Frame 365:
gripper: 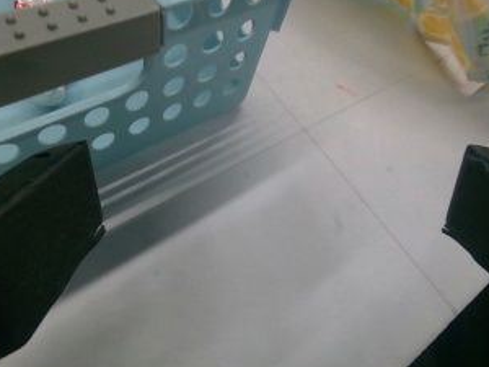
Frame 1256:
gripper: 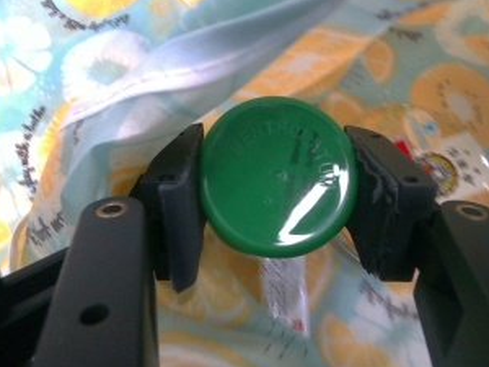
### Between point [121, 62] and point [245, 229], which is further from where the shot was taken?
point [121, 62]

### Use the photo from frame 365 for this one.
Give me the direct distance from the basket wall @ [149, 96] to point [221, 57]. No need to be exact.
3 centimetres

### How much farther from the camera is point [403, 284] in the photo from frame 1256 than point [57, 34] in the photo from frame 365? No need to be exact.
7 centimetres

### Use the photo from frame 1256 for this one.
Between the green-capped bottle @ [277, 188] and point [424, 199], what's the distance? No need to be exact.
3 centimetres

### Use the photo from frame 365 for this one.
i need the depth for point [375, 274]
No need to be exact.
15 centimetres

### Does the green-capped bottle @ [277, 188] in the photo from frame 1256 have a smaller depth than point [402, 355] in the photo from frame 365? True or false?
true

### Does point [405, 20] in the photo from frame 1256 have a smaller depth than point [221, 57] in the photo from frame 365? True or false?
false

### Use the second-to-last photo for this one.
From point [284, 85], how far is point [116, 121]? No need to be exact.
10 centimetres

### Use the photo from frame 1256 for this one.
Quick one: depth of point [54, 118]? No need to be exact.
17 centimetres

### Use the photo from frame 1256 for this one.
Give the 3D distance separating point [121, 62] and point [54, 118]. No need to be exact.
4 centimetres

